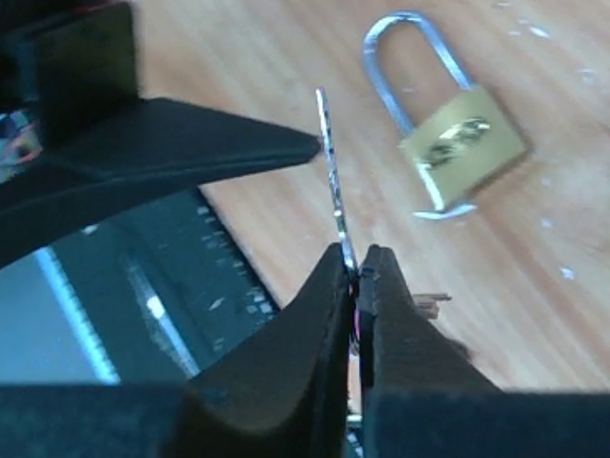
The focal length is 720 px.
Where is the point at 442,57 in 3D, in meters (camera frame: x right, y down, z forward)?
(0.076, -0.095, 0.388)

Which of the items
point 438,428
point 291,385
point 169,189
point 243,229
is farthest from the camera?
point 243,229

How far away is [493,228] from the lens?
364mm

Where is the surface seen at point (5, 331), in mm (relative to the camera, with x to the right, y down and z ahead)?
(-212, 72, 552)

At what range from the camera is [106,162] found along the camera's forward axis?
239mm

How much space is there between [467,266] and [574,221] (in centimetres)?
6.0

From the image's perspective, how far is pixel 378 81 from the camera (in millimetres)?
404

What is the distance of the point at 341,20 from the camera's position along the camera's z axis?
425mm

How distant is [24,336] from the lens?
21.26 inches

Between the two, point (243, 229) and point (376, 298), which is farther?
point (243, 229)

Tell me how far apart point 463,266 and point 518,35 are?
0.126 meters

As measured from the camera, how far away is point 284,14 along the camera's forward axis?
1.472ft

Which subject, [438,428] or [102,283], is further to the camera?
[102,283]

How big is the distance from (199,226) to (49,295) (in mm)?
137

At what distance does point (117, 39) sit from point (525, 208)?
21.1cm

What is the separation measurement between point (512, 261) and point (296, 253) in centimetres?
13.0

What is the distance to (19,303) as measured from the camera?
54.7 cm

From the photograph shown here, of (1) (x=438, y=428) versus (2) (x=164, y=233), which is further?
(2) (x=164, y=233)

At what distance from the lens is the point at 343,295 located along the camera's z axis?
11.3cm

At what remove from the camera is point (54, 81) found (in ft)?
0.787

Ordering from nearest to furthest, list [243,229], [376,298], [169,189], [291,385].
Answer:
[291,385]
[376,298]
[169,189]
[243,229]

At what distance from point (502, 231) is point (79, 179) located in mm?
214

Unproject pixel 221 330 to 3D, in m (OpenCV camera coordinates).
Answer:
(-0.049, 0.060, 0.452)
